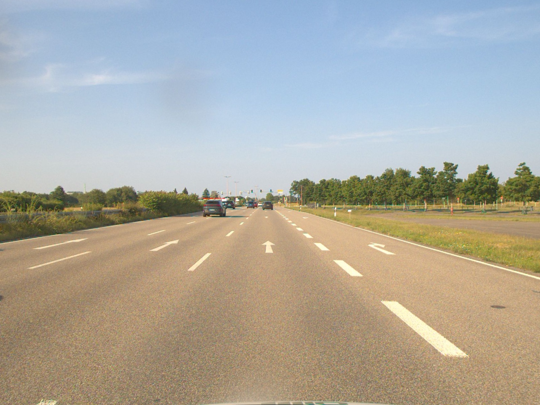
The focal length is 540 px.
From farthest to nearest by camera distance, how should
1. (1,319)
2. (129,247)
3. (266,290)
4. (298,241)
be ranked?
(298,241), (129,247), (266,290), (1,319)

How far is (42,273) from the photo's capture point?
37.1ft

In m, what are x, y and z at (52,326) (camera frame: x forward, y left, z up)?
(6.68, 2.66, -1.44)

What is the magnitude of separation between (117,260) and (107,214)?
2284 centimetres

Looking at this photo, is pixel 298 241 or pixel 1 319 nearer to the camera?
pixel 1 319

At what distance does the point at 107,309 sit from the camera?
25.2 ft

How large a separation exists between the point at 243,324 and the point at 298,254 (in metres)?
9.26

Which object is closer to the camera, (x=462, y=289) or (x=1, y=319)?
(x=1, y=319)

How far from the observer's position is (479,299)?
8.62m

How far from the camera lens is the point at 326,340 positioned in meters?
6.10

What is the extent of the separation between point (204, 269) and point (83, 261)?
3.52 metres

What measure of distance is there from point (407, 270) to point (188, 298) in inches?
234

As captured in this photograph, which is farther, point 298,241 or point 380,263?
point 298,241

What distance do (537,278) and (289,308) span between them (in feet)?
20.2

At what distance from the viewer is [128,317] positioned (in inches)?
285

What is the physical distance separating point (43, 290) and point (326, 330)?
5.27 m

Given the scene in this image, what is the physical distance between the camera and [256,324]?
6.87 metres

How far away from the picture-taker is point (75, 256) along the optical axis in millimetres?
14733

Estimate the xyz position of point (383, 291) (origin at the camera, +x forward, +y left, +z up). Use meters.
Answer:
(9.50, -1.98, -1.48)

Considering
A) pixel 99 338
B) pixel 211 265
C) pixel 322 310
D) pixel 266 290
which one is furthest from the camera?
pixel 211 265

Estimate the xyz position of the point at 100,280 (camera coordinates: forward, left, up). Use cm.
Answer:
(1049, 324, -142)

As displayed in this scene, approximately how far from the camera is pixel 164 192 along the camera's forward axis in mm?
54530

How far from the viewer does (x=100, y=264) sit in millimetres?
12960
